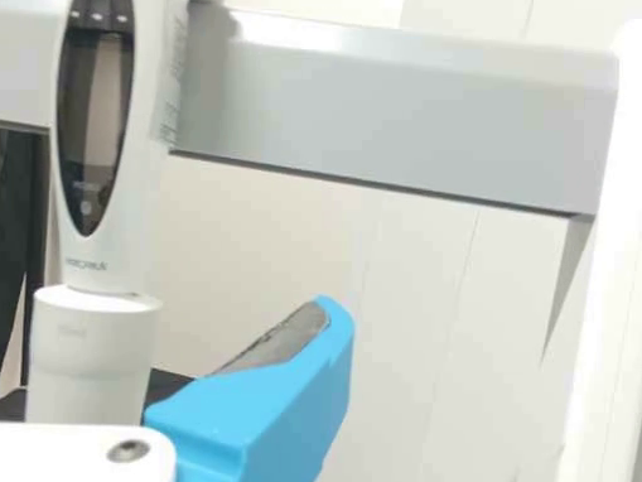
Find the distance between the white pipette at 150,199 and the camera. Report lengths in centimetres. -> ~17 cm
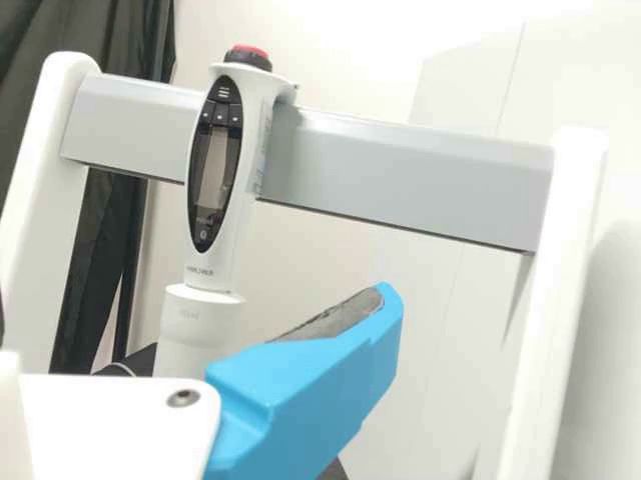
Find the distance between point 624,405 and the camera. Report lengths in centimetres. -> ~21 cm
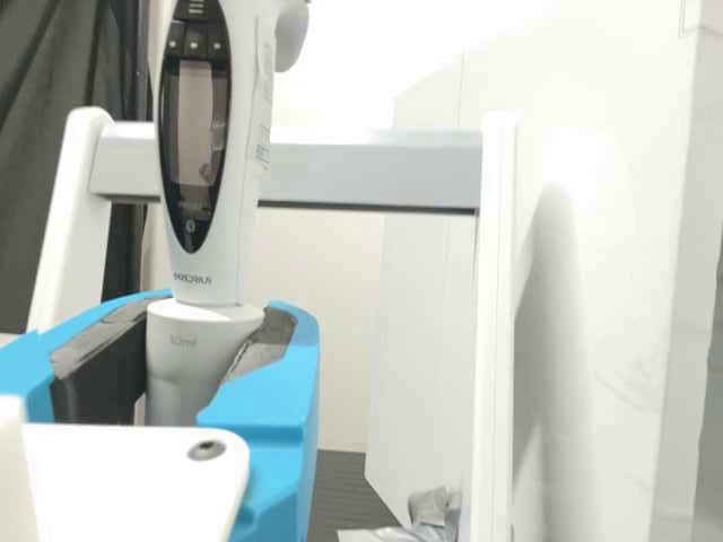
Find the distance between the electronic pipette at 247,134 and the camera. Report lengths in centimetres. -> ~10 cm
